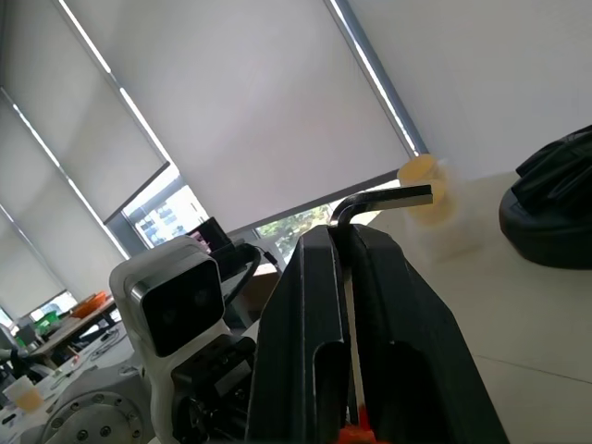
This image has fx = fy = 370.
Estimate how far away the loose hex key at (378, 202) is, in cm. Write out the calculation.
Actual size ≈ 2.8 cm
Edge pixels: (333, 214), (432, 189)
Size in pixels = sqrt((432 - 333)^2 + (214 - 189)^2) = 102 px
Depth = focal length * actual size / size in pixels = 370 * 2.8 / 102 = 10.2 cm
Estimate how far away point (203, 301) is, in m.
0.19
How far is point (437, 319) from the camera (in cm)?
6.4
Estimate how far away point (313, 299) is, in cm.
6.5
